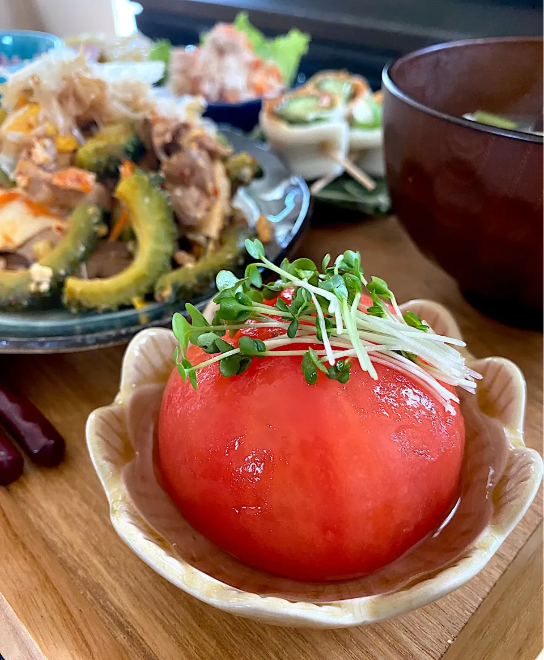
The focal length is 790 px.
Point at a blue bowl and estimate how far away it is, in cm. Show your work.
Location: (236, 113)
Edge pixels: (204, 112), (258, 115)
Apparent span = √((258 − 204)² + (115 − 112)²) = 54 px
Real span ≈ 2.8 cm
Distance = focal length × real span / apparent span = 790 × 2.8 / 54 = 41.0 cm
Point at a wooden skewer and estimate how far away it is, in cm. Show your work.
Location: (349, 167)
Edge pixels: (321, 144), (374, 187)
Apparent span = √((374 − 321)² + (187 − 144)²) = 68 px
Real span ≈ 3.0 cm
Distance = focal length × real span / apparent span = 790 × 3.0 / 68 = 34.9 cm
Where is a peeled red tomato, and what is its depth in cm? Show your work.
Location: (309, 466)
Edge pixels: (159, 447), (457, 484)
Apparent span = √((457 − 159)² + (484 − 447)²) = 300 px
Real span ≈ 7.0 cm
Distance = focal length × real span / apparent span = 790 × 7.0 / 300 = 18.4 cm
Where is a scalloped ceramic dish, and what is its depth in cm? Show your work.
Location: (297, 600)
Edge pixels: (109, 498), (528, 502)
Apparent span = √((528 − 109)² + (502 − 498)²) = 419 px
Real span ≈ 10.2 cm
Distance = focal length × real span / apparent span = 790 × 10.2 / 419 = 19.2 cm
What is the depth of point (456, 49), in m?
0.270
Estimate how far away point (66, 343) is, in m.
0.239
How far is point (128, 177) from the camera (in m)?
0.281
